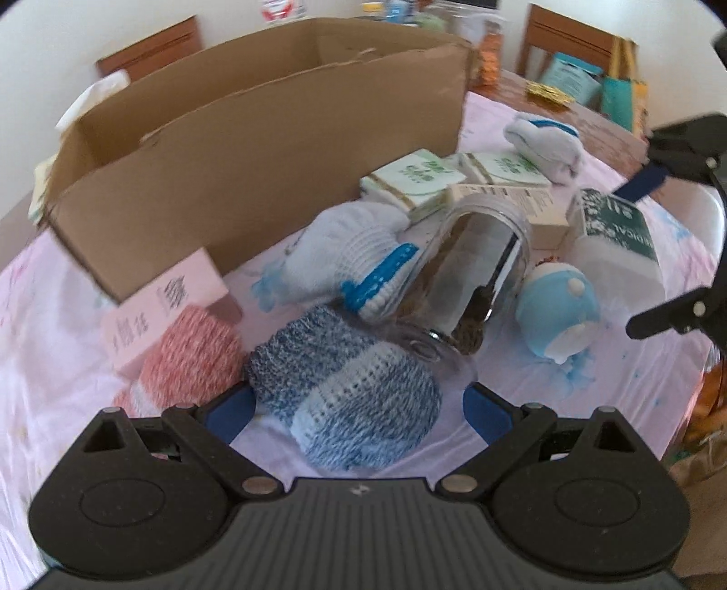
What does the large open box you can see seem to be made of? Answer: It seems to be made of cardboard.
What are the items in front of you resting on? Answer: They are resting on a table covered with a pale, patterned cloth.
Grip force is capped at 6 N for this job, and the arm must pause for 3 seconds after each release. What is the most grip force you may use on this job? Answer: 6 N
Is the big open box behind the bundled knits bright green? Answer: No, it's brown.
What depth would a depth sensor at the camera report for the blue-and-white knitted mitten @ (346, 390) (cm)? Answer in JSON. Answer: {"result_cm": 12}
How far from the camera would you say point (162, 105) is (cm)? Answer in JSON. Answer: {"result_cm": 26}
